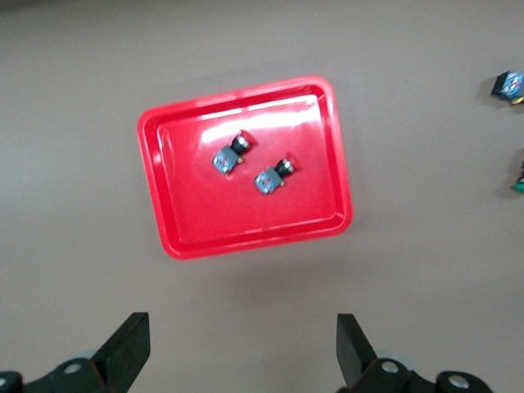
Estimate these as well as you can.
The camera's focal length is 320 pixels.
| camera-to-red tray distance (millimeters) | 569 |
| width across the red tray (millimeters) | 331 |
